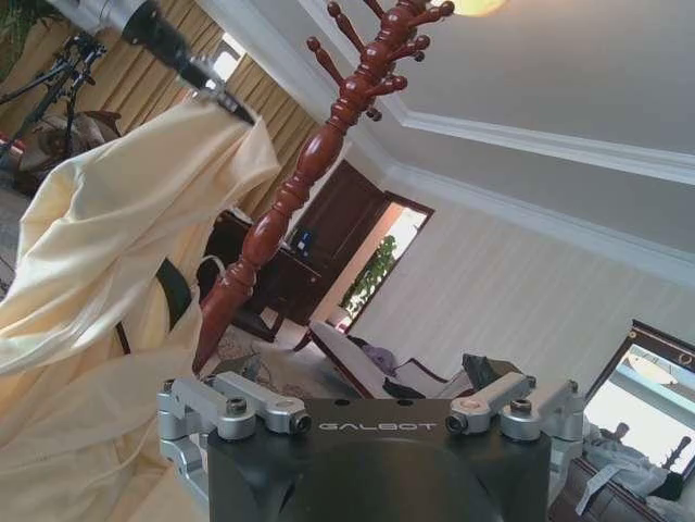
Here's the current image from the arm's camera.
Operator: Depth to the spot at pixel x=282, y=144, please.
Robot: 5.42 metres
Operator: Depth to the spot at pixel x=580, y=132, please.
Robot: 2.81 metres
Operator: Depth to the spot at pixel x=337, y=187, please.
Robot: 5.22 metres
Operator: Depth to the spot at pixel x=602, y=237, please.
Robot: 3.55 metres
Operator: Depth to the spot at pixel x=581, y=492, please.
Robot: 2.47 metres
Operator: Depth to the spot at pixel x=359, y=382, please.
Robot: 3.46 metres
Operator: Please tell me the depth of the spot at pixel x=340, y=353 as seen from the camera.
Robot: 3.83 metres
